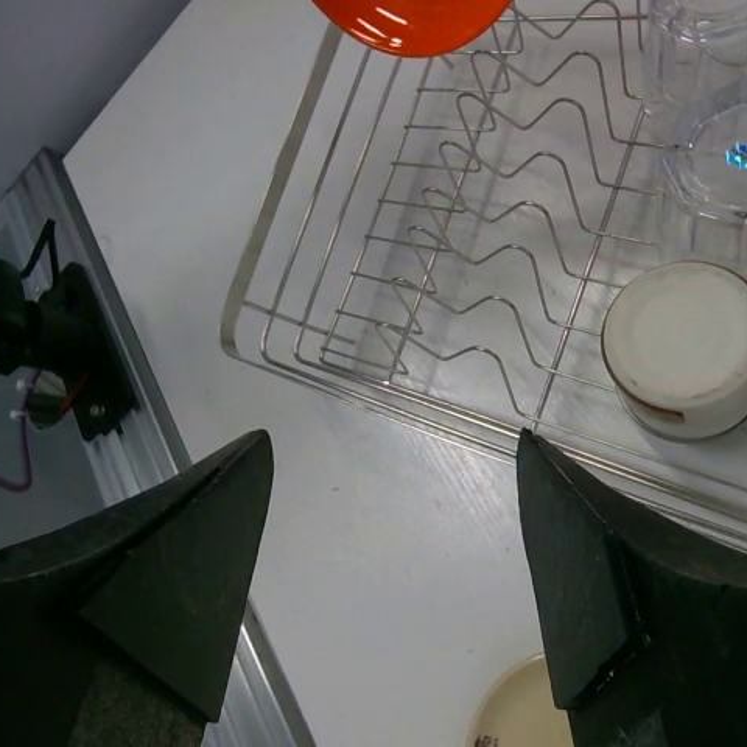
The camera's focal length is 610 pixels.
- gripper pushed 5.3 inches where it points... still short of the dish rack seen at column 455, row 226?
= Yes.
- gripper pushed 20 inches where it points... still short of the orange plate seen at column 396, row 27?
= No.
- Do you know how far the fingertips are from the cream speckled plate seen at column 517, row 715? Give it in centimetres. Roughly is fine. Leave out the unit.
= 29
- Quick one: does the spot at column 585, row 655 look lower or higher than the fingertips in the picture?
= Lower.
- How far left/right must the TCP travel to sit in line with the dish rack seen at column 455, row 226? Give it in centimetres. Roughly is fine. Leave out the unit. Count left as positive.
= -3
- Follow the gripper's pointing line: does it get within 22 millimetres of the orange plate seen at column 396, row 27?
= Yes.
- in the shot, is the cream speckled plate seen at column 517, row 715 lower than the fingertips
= Yes.
